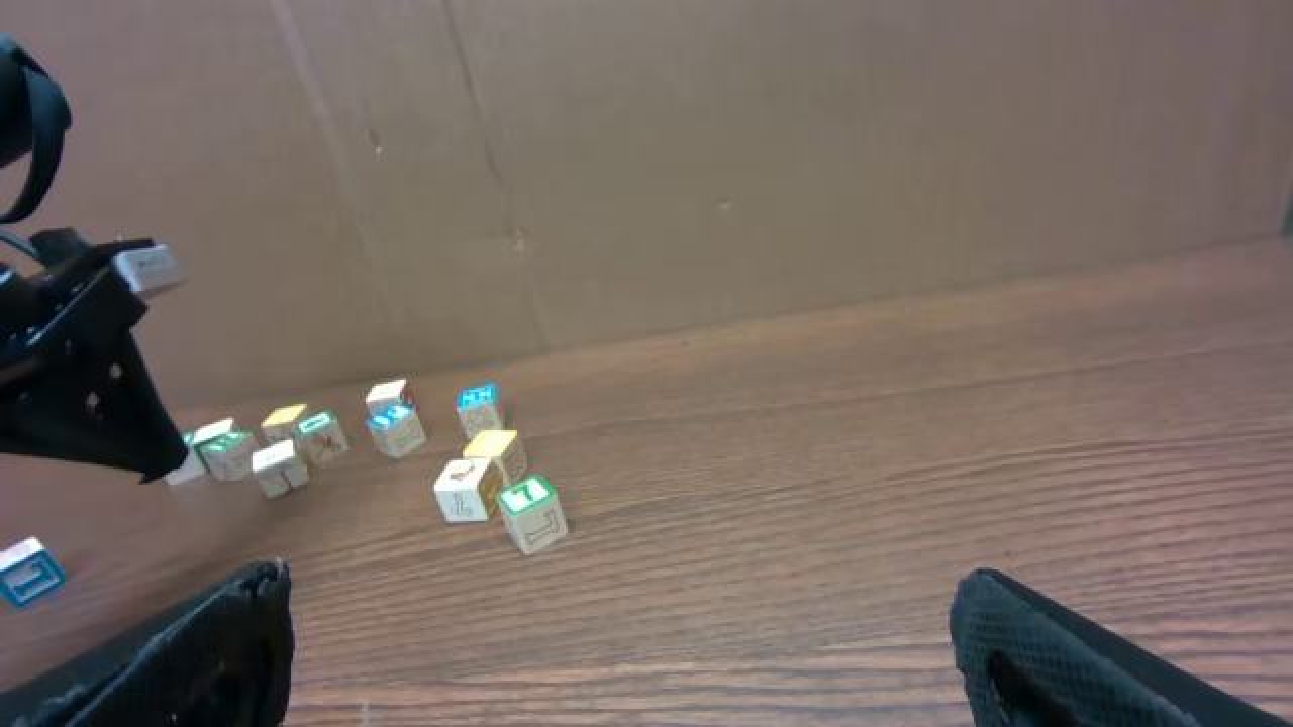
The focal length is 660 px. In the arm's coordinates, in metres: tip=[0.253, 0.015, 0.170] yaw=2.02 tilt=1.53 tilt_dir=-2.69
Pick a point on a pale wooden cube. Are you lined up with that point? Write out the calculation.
Pale wooden cube: pixel (469, 483)
Where the gripper would land if lowered vertically: below the image
Error right in the image ~ -0.142 m
Error up in the image ~ 0.266 m
Image right, in the arm's axes = (cos(yaw), sin(yaw)) = (cos(2.02), sin(2.02)) = (-0.434, 0.901)
Image up, in the arm's axes = (-sin(yaw), cos(yaw)) = (-0.901, -0.434)
Move = error right * image right + error up * image up = -0.142 * (-0.434, 0.901) + 0.266 * (-0.901, -0.434) = (-0.178, -0.243) m
Goal = tip + move = (0.253, 0.015) + (-0.178, -0.243) = (0.075, -0.228) m
Distance to move = sqrt((-0.178)**2 + (-0.243)**2) = 0.301 m
Lined up (within 0.02 m)? 0.301 >= 0.02, so no
